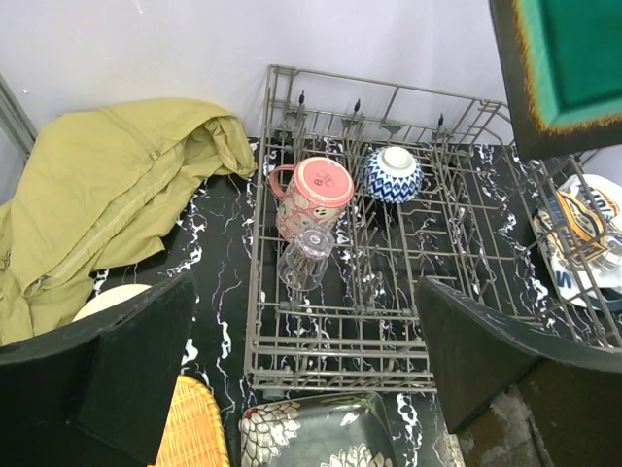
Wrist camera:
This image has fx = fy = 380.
[request] Suppose you stand behind the camera facing the same way. Which shoulder, right or left, is the dish rack at column 457, row 228 farther from?
Options: left | right
[reply] left
[request] To centre the dish rack at column 457, row 228 in a zoomed-in view, which direction should the image itself be dragged, left or right?
Options: right | left
[reply] left
